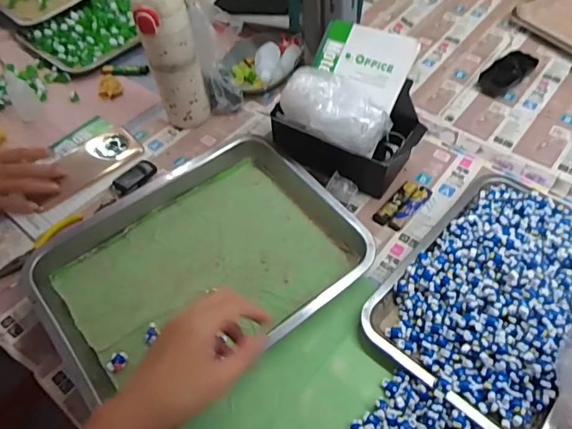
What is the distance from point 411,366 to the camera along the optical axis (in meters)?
0.483

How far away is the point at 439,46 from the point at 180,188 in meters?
0.567

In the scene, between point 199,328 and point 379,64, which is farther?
point 379,64

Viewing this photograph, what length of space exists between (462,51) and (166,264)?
65.9 cm

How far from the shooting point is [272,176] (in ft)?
2.148

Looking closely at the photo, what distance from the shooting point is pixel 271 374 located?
0.496 metres

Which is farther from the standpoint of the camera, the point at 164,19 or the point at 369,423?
the point at 164,19

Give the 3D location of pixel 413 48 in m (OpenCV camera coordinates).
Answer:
(0.177, -0.230, 0.639)

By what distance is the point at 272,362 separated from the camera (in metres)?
0.505

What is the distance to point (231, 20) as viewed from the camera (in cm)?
73.2

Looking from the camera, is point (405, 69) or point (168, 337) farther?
point (405, 69)

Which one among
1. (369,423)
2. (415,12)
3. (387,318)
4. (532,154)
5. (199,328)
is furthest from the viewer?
(415,12)

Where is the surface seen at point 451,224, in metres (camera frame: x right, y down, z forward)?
(0.208, 0.013, 0.580)

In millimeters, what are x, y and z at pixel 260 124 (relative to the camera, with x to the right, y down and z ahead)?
(-41, -144, 735)

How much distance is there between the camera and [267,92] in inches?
30.39

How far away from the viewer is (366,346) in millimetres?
511

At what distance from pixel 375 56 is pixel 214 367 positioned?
1.614 feet

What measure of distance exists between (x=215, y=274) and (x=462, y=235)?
12.11 inches

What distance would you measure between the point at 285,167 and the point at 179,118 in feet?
0.695

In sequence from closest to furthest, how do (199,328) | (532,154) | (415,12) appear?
(199,328), (532,154), (415,12)

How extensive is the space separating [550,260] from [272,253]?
12.74 inches

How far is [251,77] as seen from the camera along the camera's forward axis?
80.3 centimetres

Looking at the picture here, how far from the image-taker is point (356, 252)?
0.586 metres
